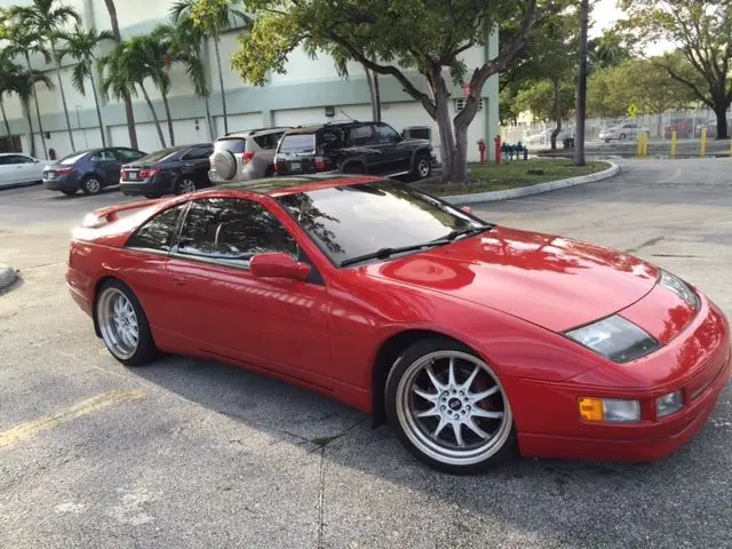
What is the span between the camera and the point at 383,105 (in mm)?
23594

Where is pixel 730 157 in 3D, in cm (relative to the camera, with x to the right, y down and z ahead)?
(1337, -430, 2314)

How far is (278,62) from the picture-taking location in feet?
50.1

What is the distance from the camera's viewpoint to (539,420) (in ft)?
8.93

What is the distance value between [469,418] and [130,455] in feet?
6.01

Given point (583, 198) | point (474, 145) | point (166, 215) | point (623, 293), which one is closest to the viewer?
point (623, 293)

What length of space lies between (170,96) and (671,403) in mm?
28911

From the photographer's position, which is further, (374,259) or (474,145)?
(474,145)

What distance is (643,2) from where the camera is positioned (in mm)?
32406

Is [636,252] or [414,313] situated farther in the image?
[636,252]

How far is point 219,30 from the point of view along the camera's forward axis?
2414 centimetres

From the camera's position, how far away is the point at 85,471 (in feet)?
10.8

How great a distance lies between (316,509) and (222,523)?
413mm

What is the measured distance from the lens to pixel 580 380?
2605 millimetres

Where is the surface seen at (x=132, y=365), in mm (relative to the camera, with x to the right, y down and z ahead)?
(-1763, 686, 4754)

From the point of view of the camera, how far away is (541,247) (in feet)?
12.8

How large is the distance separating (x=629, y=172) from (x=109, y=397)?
17.4 metres

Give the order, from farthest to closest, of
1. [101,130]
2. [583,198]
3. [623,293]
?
[101,130]
[583,198]
[623,293]

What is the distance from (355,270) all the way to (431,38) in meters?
11.0

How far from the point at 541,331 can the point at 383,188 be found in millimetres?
2042

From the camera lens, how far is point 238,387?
4258 mm

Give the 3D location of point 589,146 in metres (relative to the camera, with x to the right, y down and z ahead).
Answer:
(14.02, -8.00, 39.53)

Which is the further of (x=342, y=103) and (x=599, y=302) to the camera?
(x=342, y=103)
